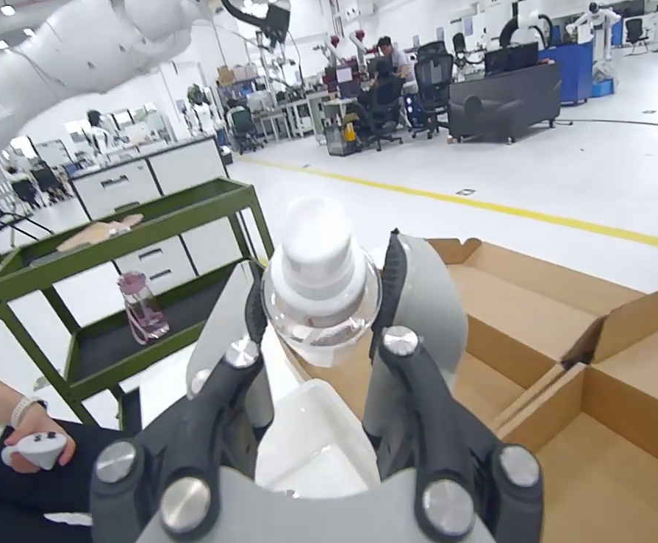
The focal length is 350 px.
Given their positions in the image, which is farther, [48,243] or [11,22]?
[11,22]

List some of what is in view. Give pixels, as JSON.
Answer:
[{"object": "green metal cart", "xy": [167, 206]}]

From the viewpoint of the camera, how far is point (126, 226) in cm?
101.4

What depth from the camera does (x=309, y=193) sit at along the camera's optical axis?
3395 millimetres

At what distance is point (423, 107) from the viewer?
424.3 cm

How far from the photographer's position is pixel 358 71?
4278 mm

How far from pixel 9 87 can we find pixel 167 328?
0.806 metres

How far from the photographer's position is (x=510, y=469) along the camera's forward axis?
66 millimetres

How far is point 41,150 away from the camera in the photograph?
4.841m

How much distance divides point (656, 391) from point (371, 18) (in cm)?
737.9

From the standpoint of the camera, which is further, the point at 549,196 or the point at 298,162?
the point at 298,162

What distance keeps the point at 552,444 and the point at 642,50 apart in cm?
678.4

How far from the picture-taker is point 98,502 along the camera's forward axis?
0.205ft

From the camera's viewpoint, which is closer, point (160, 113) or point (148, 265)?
point (148, 265)

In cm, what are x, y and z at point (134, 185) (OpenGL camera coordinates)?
(-96.8, 42.7, -170.5)

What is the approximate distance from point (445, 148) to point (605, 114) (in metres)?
1.528

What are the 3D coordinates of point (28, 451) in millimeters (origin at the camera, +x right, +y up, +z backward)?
(-497, -296, -558)

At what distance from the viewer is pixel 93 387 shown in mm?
903
